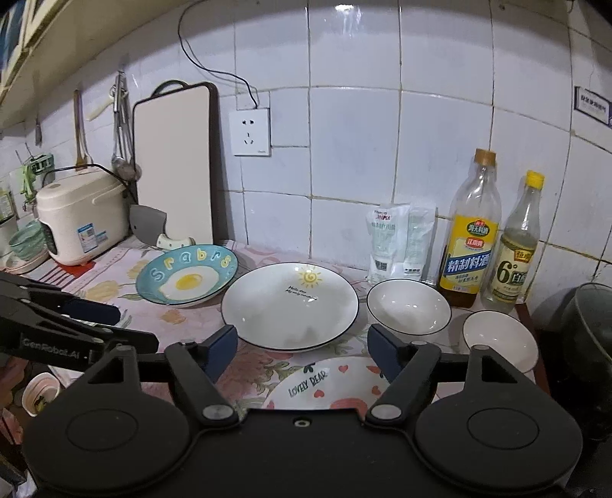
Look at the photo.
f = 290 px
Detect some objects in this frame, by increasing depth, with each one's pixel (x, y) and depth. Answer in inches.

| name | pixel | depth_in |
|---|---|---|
| white plate | [356, 382] | 12.1 |
| white bowl | [501, 332] | 12.7 |
| cooking wine bottle | [471, 238] | 14.8 |
| cooking wine bottle | [505, 279] | 14.8 |
| white bowl | [410, 307] | 15.7 |
| white plastic pouch | [421, 221] | 17.1 |
| white plate | [290, 307] | 17.6 |
| white plastic pouch | [387, 225] | 17.8 |
| blue plate | [191, 276] | 20.5 |
| white rice cooker | [82, 215] | 20.9 |
| white cutting board | [171, 144] | 21.4 |
| metal ladle | [128, 149] | 23.9 |
| cleaver knife | [147, 223] | 25.4 |

